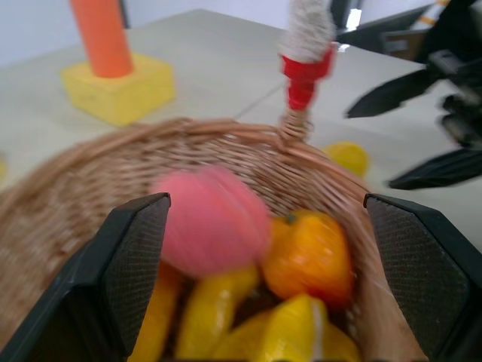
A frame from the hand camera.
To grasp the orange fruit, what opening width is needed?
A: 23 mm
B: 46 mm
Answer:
B
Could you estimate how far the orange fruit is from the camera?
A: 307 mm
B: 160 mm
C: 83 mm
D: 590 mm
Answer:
B
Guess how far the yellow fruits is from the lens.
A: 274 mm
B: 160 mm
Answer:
B
